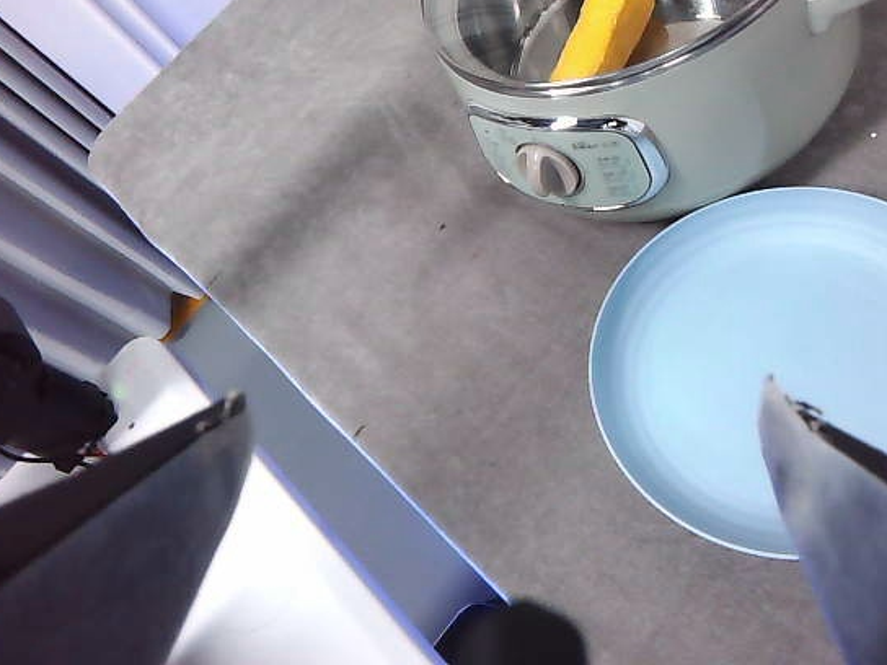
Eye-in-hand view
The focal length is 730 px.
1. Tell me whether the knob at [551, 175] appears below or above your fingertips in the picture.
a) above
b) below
a)
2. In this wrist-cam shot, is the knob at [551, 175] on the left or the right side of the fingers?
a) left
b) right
b)
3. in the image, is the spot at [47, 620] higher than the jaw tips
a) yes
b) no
b)
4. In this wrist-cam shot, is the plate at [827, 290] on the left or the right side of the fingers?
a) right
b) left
a)
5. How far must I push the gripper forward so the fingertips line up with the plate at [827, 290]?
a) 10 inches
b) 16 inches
a)
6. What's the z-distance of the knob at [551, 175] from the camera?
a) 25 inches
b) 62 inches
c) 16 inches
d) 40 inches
c)
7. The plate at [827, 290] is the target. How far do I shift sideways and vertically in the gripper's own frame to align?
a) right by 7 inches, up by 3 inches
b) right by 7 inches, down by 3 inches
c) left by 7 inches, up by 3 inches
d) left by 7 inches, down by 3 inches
b)
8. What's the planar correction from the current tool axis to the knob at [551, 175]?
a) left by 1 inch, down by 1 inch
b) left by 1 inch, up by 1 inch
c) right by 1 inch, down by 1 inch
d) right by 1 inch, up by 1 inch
c)
